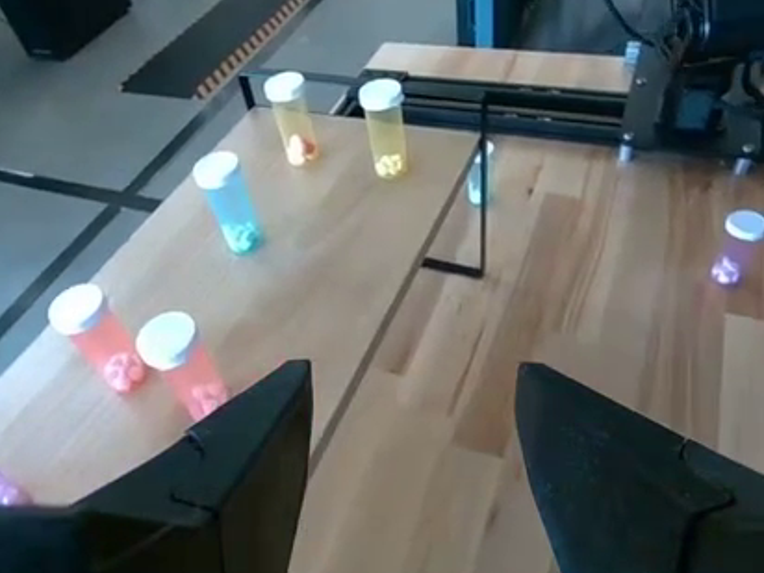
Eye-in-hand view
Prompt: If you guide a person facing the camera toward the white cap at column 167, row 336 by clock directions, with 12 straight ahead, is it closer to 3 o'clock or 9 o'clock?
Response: 3 o'clock

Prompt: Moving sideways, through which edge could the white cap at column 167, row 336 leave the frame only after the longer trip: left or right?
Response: right

